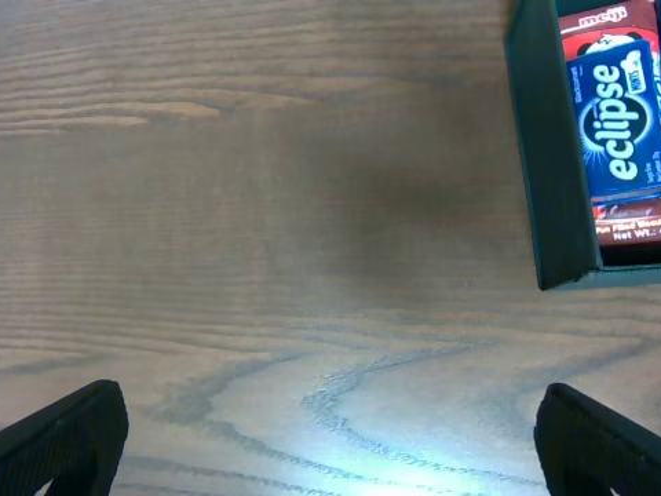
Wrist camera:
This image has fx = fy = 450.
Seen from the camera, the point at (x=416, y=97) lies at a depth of 320 millimetres.
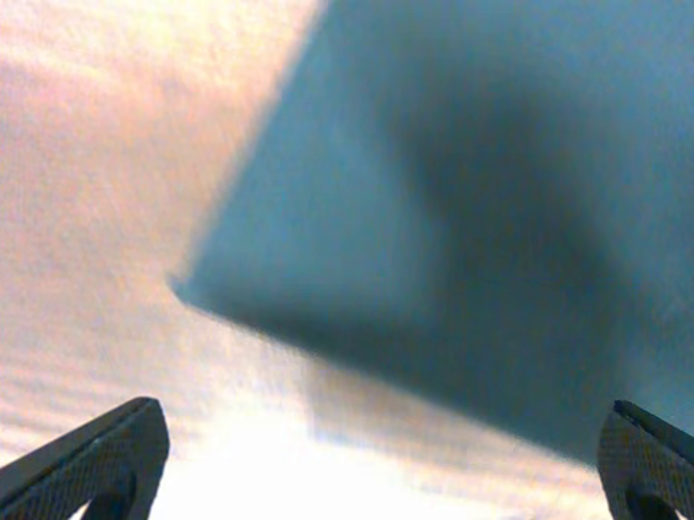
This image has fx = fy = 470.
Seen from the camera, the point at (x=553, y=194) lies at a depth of 222 millimetres.
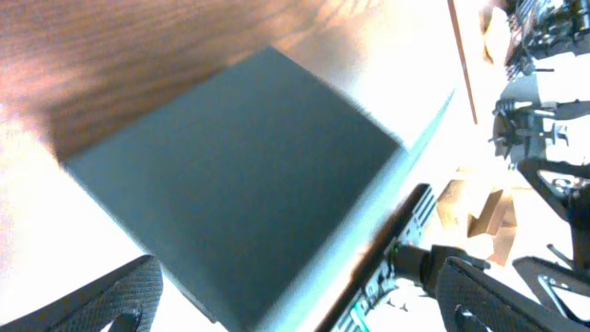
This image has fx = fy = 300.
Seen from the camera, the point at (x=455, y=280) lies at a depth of 84 millimetres.
